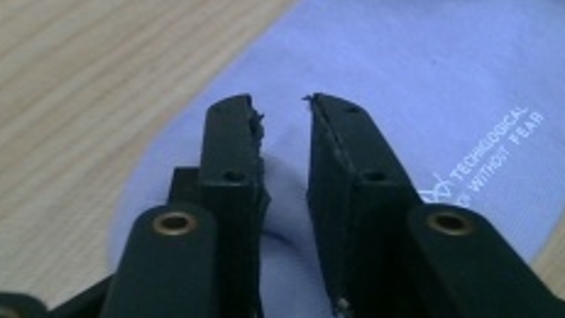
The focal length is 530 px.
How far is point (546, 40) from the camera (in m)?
0.147
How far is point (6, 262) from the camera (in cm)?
12.0
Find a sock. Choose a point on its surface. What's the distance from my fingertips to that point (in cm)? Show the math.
Where the fingertips would meet: pixel (273, 145), depth ≈ 11.4 cm
Sock: pixel (500, 47), depth ≈ 14.5 cm
Forward = object depth − fingertip depth = 14.5 − 11.4 = 3.1 cm
Right of the fingertips ≈ 6.5 cm
Down from the fingertips ≈ -2.5 cm
Straight-line distance = √(forward² + right² + down²) = √(3.1² + 6.5² + (-2.5)²) = 7.6 cm
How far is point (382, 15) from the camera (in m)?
0.151
